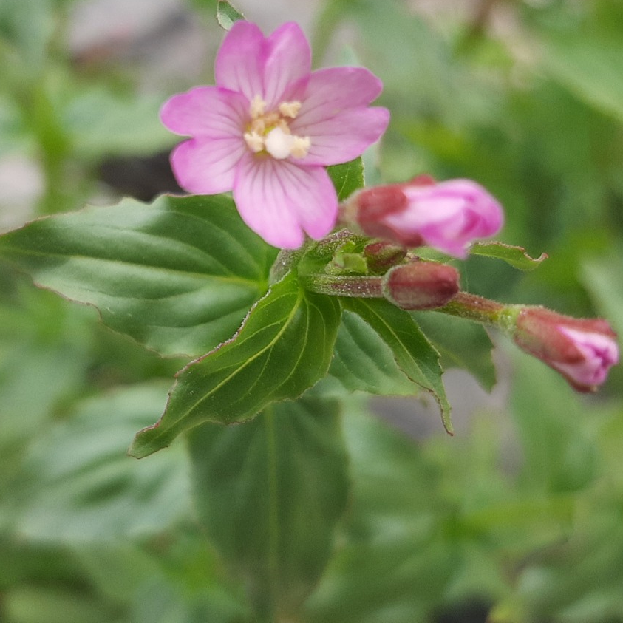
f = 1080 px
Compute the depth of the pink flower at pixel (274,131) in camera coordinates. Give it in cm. Roughly 6.7 cm from the viewpoint.
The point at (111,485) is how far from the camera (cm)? It's 9.0 cm away.
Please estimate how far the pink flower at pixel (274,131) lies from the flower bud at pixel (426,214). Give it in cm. Straight line: 1.4 cm.
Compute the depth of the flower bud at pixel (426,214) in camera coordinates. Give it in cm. Looks like 5.8 cm.
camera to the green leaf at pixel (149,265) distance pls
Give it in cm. Around 6.9 cm.
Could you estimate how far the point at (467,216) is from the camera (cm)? Depth: 5.7 cm.
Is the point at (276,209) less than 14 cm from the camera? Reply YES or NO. YES.
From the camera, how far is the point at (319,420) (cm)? 7.7 cm.
